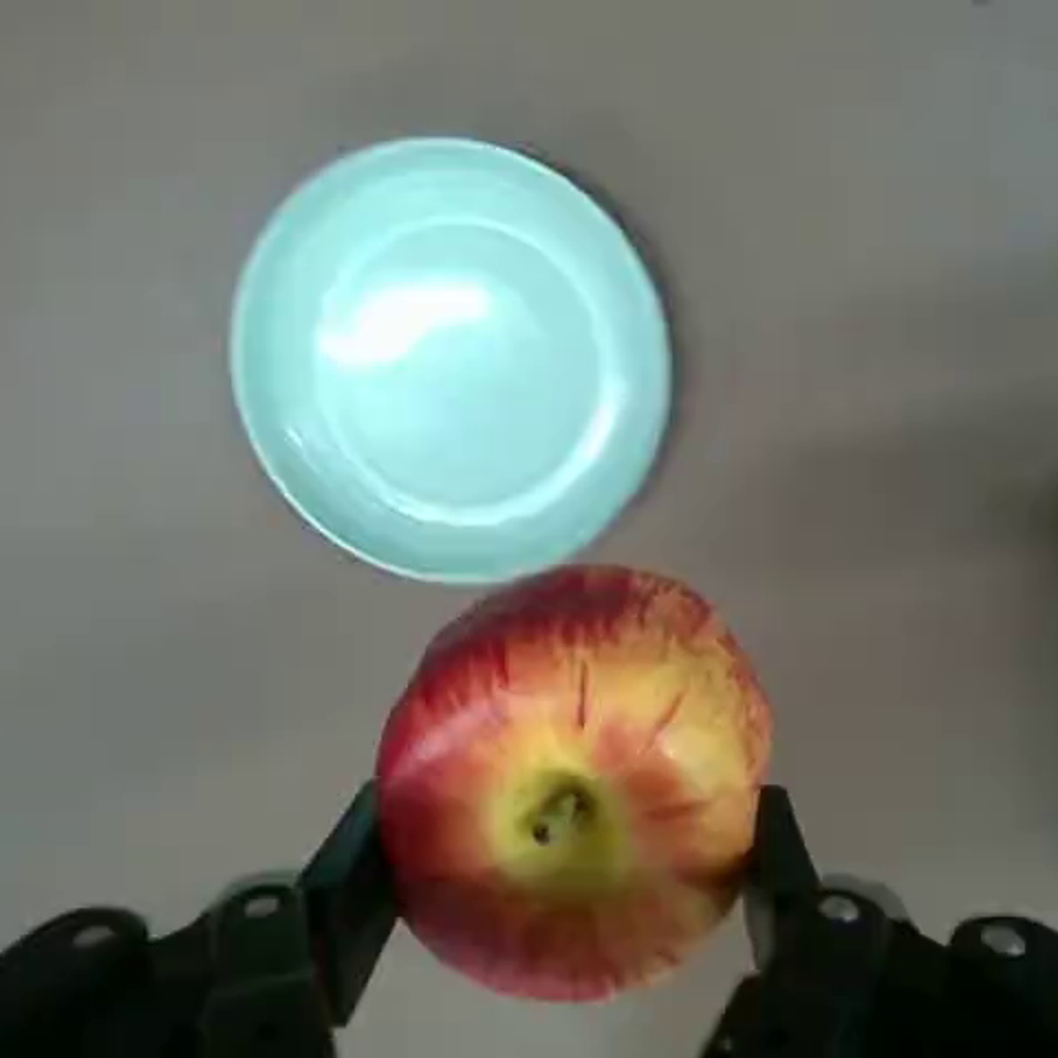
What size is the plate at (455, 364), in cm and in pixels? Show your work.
Actual span ≈ 19.6 cm
Edges: (451, 139), (451, 580)
Apparent span = 580 − 139 = 441 px
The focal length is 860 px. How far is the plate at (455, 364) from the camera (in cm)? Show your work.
Distance from the camera = focal length × actual span / apparent span = 860 × 19.6 / 441 = 38.2 cm
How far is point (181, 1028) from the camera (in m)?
0.09
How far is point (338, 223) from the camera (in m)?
0.37
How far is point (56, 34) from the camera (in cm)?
37.3
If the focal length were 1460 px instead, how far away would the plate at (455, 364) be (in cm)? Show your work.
Distance from the camera = focal length × actual span / apparent span = 1460 × 19.6 / 441 = 64.9 cm
